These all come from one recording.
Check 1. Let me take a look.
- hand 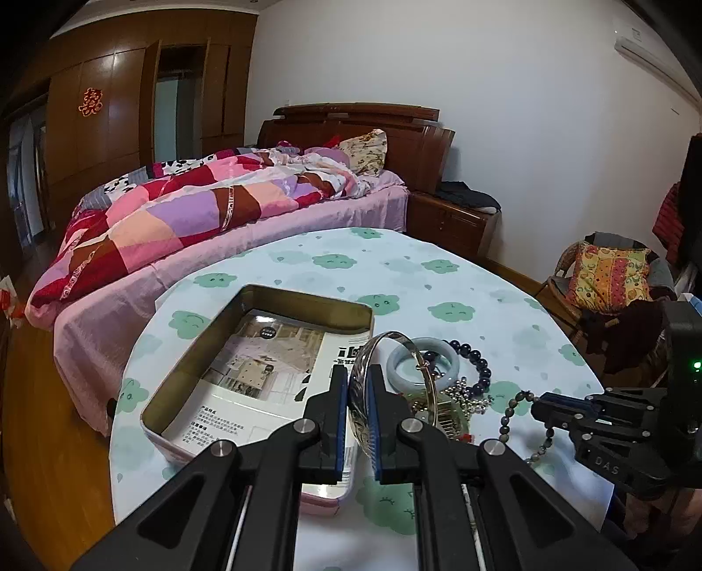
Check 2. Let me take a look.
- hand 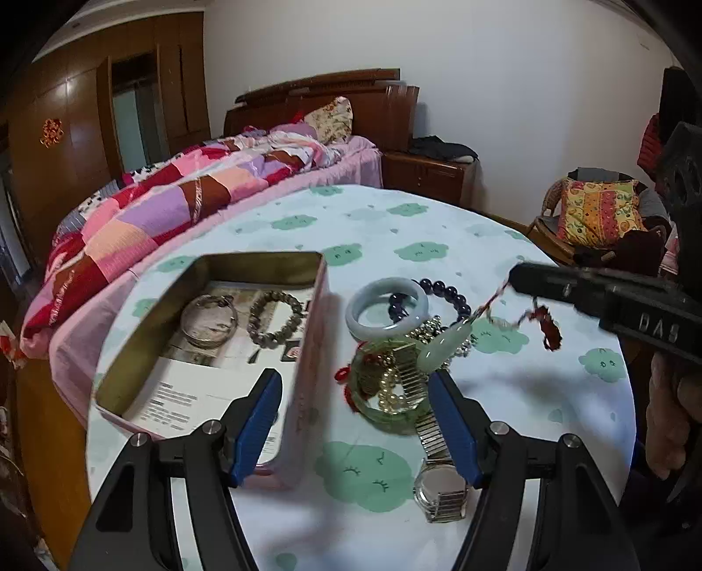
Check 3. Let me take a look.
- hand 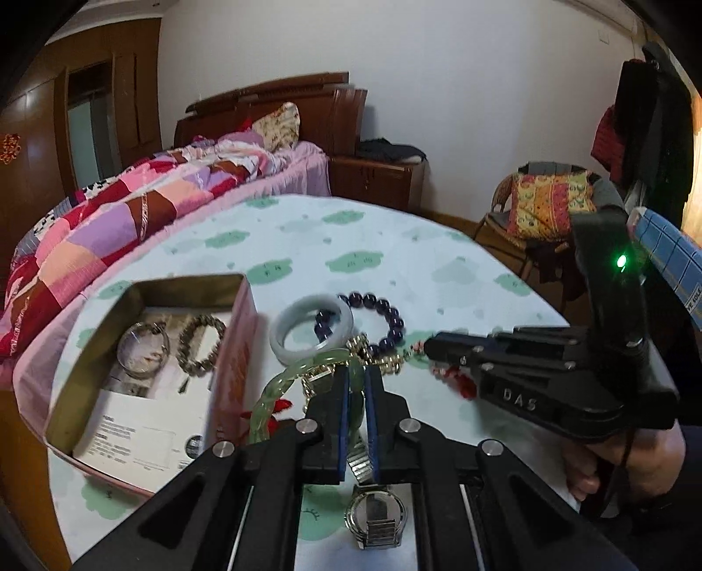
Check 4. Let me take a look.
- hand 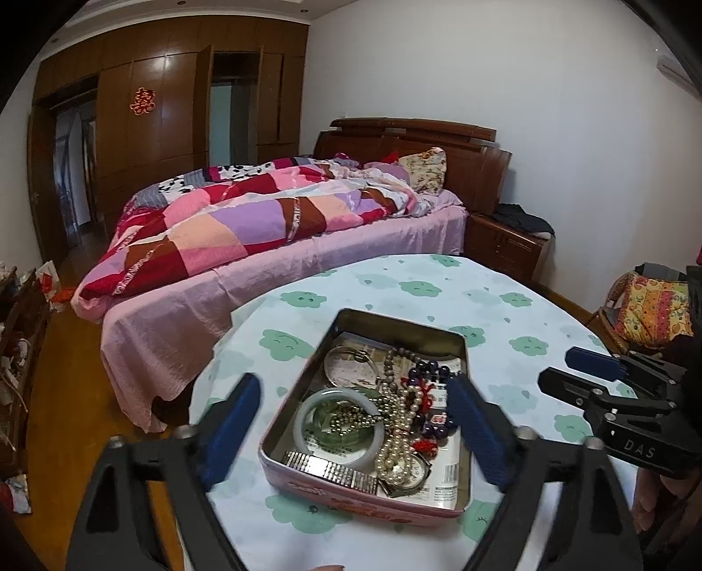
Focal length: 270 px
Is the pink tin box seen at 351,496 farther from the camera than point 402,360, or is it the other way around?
point 402,360
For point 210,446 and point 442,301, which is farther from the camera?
point 442,301
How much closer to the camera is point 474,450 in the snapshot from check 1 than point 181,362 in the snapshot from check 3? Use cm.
12.5
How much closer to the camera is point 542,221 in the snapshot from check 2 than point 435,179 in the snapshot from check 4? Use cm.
70.3
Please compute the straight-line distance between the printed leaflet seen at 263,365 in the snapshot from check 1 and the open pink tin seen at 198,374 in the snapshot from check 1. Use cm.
6.7
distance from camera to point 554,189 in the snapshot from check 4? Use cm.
132.5
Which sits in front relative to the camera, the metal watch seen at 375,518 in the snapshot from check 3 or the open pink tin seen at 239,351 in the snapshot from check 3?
metal watch
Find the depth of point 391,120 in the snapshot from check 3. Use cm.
152.7
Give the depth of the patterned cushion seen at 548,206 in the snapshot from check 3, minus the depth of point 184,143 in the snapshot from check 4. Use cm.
-135.5
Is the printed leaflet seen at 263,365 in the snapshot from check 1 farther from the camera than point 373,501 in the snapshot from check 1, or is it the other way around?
printed leaflet seen at 263,365 in the snapshot from check 1
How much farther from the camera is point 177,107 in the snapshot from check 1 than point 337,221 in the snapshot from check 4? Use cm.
131.4
